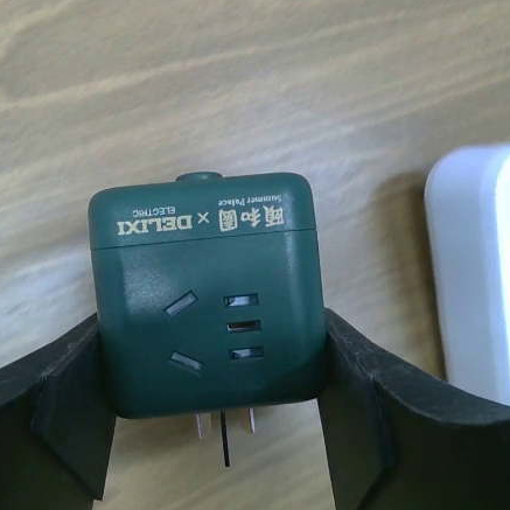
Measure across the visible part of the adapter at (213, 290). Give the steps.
Physical size ≈ 5.5 cm
Edges: (97, 304), (319, 279)
Size in pixels = √((319 - 97)² + (304 - 279)²) = 223 px
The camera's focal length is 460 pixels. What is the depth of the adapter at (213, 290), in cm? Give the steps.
Distance = focal length · physical size / size in pixels = 460 · 5.5 / 223 = 11.3 cm
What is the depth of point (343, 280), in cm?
17.6
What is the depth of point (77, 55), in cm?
15.8
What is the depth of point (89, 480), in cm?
10.8
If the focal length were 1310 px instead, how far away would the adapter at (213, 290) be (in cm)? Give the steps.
Distance = focal length · physical size / size in pixels = 1310 · 5.5 / 223 = 32.3 cm
